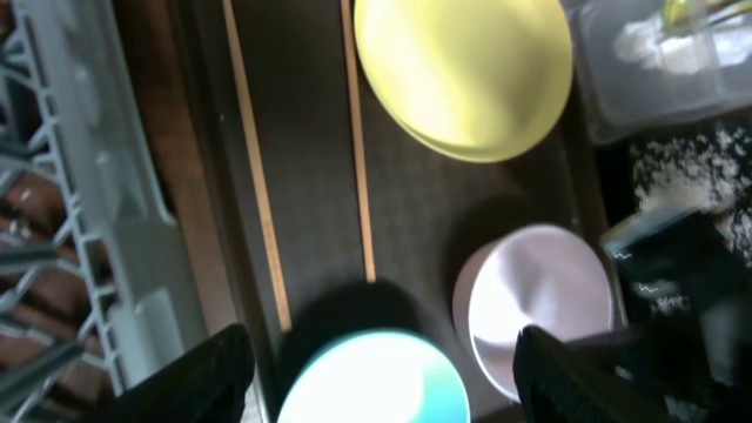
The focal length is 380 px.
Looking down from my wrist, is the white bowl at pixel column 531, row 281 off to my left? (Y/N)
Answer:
N
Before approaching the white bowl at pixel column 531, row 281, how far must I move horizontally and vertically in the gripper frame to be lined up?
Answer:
Shift 124 mm right and 113 mm down.
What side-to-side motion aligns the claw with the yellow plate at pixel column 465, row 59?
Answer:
Something like 69 mm right.
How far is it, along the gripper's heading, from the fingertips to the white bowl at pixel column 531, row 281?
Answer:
Approx. 181 mm.
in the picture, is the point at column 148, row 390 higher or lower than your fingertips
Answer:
In the picture, the point at column 148, row 390 appears lower than the fingertips.
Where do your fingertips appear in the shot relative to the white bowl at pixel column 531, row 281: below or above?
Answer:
The fingertips appear below the white bowl at pixel column 531, row 281 in the shot.
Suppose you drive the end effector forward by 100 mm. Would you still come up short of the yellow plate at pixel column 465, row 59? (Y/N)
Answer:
Y
